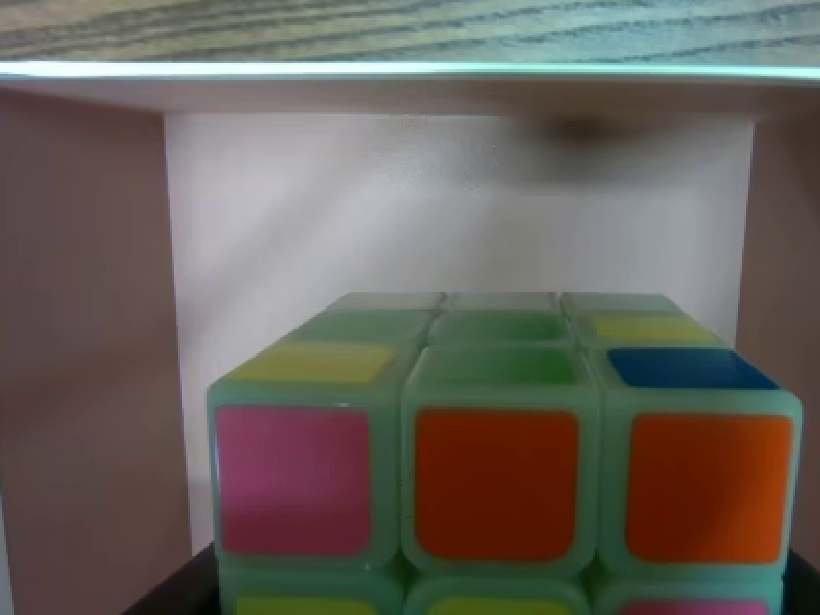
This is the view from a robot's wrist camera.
fingertips to the cube located at (502, 401) under 2 centimeters? Yes or no?
Answer:
no
